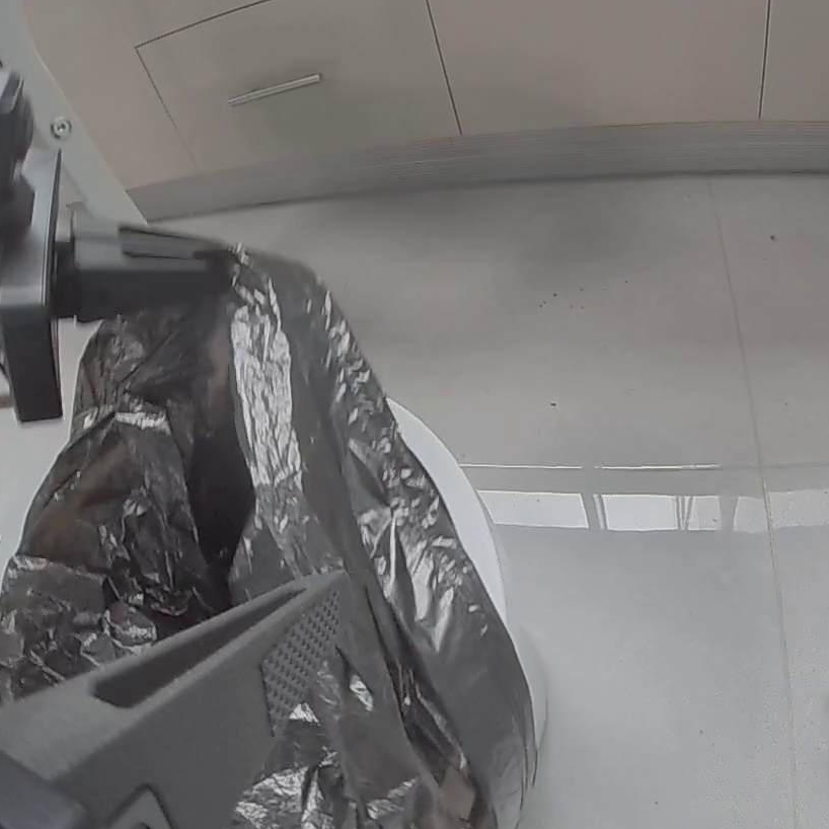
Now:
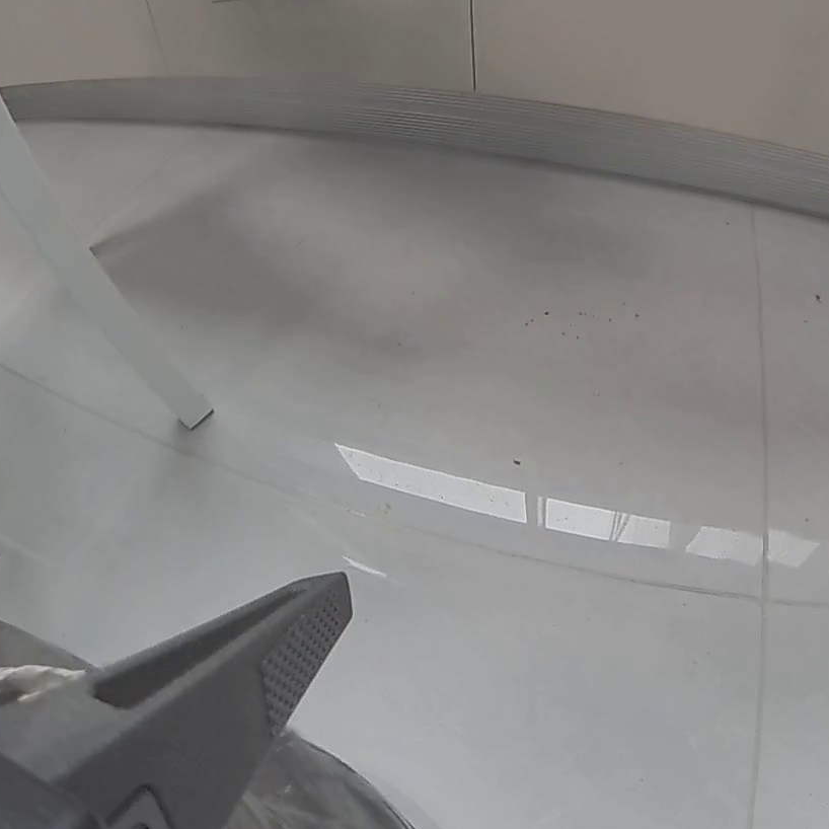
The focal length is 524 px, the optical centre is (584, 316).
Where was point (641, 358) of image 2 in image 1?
[634, 314]
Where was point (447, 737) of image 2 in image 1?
[536, 612]
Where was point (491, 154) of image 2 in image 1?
[484, 183]
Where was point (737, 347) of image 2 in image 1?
[710, 290]
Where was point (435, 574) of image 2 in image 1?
[506, 497]
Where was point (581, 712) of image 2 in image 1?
[633, 574]
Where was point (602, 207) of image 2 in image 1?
[584, 206]
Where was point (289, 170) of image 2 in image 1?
[320, 231]
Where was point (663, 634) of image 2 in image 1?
[686, 507]
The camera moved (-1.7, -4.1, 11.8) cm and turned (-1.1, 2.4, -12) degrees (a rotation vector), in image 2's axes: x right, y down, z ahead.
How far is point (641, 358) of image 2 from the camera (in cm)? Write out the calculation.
Match in image 1: (634, 314)
Lens distortion: small
Corrected for the turn = (634, 314) rotated by (1.1, -2.4, 12) degrees = (612, 312)
Parallax in y = 312 - 358 = -46 px
Pixels from centre = 312 - 316 = -4 px
Depth = (focal length * move down - pixels from centre * move ahead) / parallax = (524 * (-4.1) - (-4) * 11.8) / (-46) = (-2148.4 - (-47.2)) / (-46) = -2101.2 / (-46) = 45.7 cm
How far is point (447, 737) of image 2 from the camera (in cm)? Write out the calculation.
Match in image 1: (536, 612)
Lens distortion: too large to triangulate
Depth by eye ~ 24.9 cm
